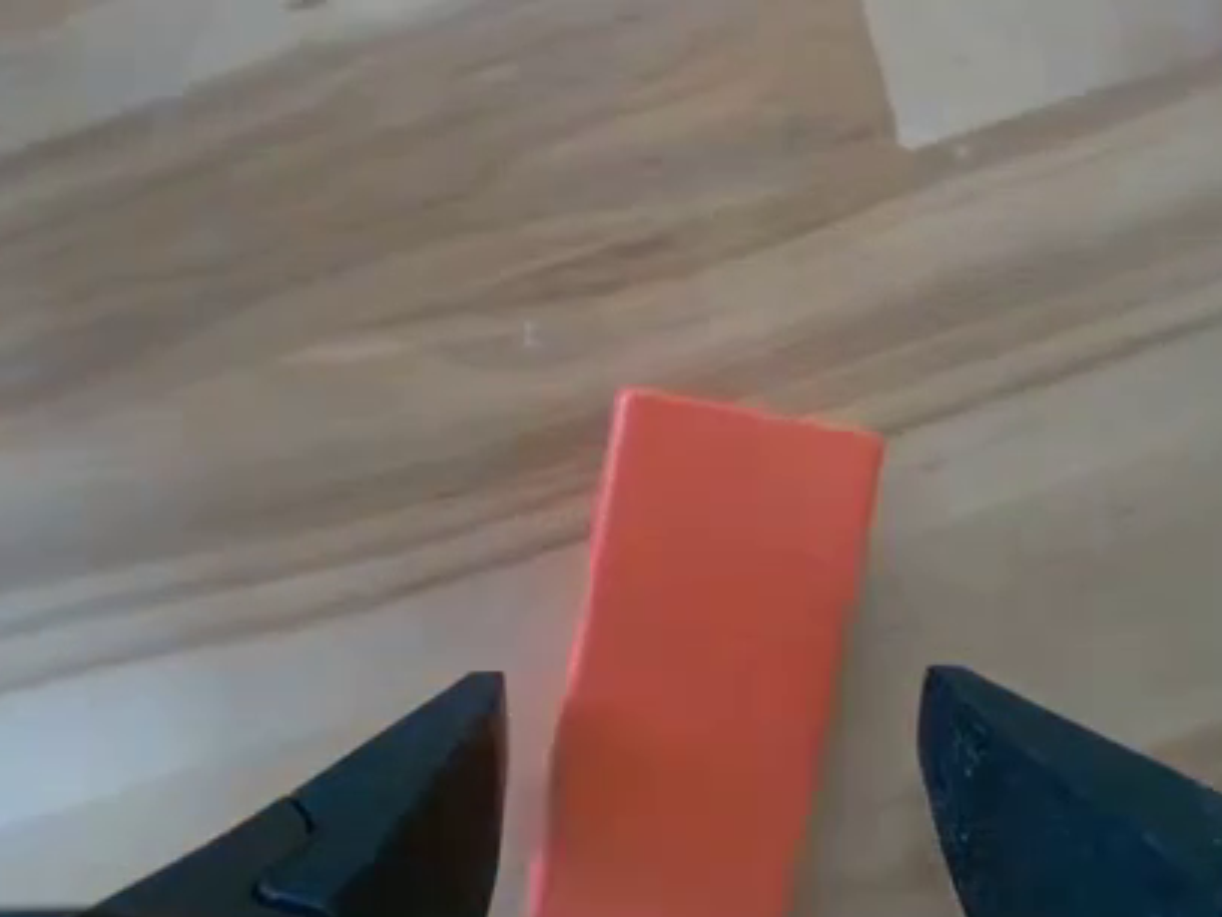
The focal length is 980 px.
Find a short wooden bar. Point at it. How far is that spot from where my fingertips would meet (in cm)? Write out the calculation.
Where the fingertips would meet: at (724, 707), depth ≈ 10.9 cm
Short wooden bar: at (702, 675), depth ≈ 10.1 cm
Ahead = object depth − fingertip depth = 10.1 − 10.9 = -0.8 cm
Right of the fingertips ≈ -0.3 cm
Down from the fingertips ≈ -0.5 cm
Straight-line distance = √(ahead² + right² + down²) = √((-0.8)² + (-0.3)² + (-0.5)²) = 1.0 cm
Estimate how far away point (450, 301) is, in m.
0.117
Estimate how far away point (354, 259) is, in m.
0.116
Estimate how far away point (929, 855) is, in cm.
12.4
